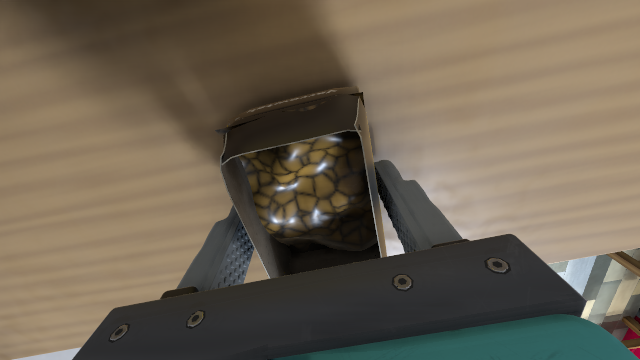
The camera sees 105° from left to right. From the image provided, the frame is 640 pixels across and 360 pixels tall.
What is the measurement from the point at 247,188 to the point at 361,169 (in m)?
0.06

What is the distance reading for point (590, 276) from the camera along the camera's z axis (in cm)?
137.6

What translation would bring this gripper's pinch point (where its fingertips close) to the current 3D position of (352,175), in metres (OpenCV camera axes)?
(0.020, -0.008, -0.016)

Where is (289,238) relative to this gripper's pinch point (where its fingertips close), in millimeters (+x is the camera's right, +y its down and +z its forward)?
(-18, 33, 13)

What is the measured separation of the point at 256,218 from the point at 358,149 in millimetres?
66

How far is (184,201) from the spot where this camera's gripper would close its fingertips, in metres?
0.10

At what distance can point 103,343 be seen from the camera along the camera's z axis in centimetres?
6.0

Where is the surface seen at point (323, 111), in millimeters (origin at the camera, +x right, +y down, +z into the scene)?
(1, -29, 103)

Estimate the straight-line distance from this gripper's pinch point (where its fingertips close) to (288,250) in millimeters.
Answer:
59

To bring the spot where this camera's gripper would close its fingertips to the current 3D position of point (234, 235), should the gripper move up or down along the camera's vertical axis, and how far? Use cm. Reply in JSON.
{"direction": "down", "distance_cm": 2.0}

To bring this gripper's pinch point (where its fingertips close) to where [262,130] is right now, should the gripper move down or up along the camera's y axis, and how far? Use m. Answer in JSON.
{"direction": "up", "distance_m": 0.027}

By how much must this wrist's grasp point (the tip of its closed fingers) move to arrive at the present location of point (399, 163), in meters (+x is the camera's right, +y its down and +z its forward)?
(0.055, -0.017, 0.010)

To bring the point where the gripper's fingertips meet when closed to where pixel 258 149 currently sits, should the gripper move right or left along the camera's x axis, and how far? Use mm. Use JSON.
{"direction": "left", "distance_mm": 21}

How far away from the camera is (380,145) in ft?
0.51

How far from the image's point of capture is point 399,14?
125 millimetres

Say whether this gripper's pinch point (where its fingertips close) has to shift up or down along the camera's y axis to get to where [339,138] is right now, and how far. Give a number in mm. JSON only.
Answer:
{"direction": "up", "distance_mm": 26}

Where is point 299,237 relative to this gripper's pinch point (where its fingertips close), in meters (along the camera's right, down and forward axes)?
(-0.011, 0.032, 0.010)

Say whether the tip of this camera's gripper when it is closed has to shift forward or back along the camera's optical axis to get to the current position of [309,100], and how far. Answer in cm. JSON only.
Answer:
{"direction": "back", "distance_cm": 3.7}

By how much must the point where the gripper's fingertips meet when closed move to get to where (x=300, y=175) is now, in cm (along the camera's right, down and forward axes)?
(-0.9, -0.8, -1.3)

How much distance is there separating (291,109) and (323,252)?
111mm
